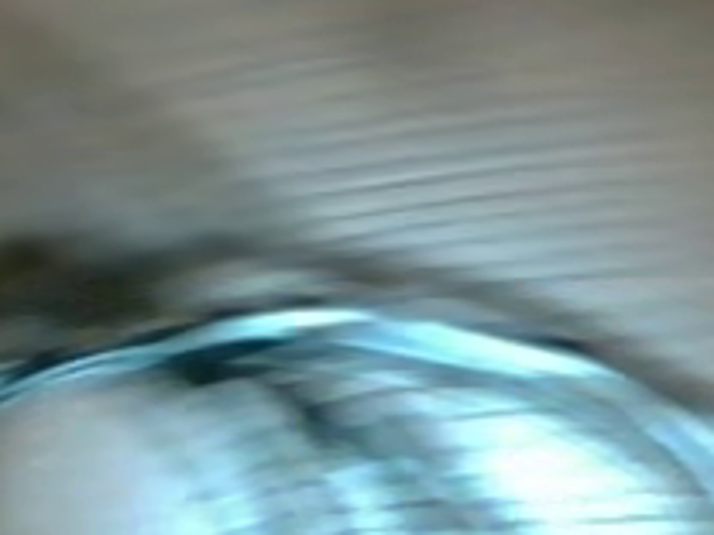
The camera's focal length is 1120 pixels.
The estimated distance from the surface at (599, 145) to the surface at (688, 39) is 2.2 cm.
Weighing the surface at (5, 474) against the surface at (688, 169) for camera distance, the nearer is the surface at (688, 169).
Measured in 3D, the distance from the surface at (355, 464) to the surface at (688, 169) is 7.6 cm.
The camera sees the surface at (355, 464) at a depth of 19.6 cm.
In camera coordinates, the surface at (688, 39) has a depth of 16.8 cm.
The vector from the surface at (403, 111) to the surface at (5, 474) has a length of 9.8 cm.
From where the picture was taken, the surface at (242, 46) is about 18.2 cm away.
